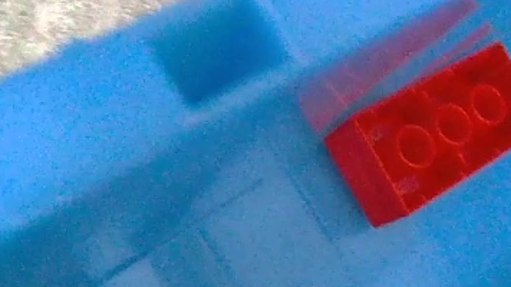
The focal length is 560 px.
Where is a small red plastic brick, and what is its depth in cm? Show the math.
Position in the image: (412, 145)
Endpoints: (409, 88), (463, 178)
Apparent size = sqrt((463 - 409)^2 + (178 - 88)^2) = 105 px
Physical size ≈ 3.1 cm
Distance from the camera = focal length * physical size / apparent size = 560 * 3.1 / 105 = 16.5 cm
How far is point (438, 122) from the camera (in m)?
0.17
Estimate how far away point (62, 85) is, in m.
0.05
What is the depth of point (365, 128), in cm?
15.7
